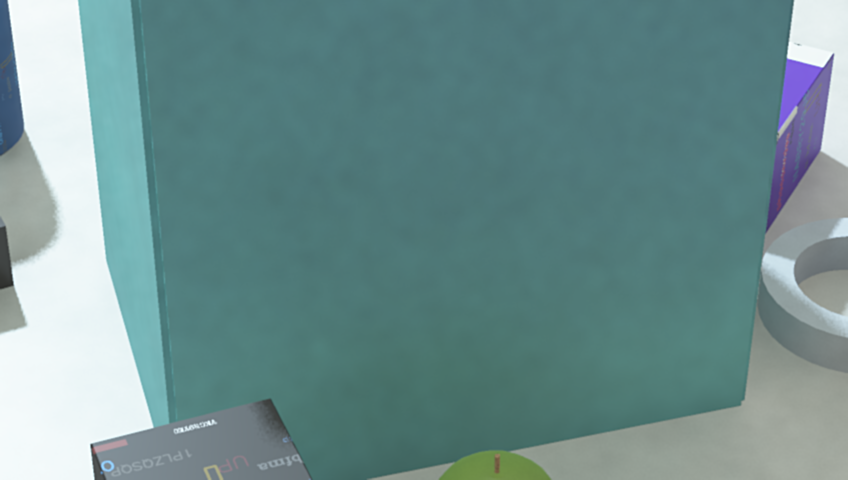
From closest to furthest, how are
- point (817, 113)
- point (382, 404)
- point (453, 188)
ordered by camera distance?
point (453, 188), point (382, 404), point (817, 113)

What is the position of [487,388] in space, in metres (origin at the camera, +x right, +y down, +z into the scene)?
(0.032, 0.074, 1.047)

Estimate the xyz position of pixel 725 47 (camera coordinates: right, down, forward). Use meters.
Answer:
(0.139, -0.088, 0.965)

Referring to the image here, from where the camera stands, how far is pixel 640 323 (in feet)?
3.447

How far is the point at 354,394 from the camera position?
40.30 inches

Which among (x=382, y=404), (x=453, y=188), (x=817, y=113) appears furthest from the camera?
(x=817, y=113)

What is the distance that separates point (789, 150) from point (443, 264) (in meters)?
0.313

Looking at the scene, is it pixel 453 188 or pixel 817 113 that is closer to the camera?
pixel 453 188

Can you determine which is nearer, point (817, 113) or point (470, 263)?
point (470, 263)

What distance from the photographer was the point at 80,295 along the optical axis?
1180 mm

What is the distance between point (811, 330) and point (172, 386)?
352 mm

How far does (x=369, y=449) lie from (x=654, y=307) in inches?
6.25

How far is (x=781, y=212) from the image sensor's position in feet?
4.088

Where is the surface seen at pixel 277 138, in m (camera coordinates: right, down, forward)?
(-0.064, -0.045, 0.924)

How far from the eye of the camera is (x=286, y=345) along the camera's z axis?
39.11 inches

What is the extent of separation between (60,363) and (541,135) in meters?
0.322

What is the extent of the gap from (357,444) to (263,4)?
0.852 feet

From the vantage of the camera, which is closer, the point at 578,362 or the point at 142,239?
the point at 142,239

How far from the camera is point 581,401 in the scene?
107.1cm

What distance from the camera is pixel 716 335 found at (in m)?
1.071

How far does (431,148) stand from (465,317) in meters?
0.103

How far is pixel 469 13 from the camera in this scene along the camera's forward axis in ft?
2.999

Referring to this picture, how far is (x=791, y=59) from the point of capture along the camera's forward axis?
125.0 cm
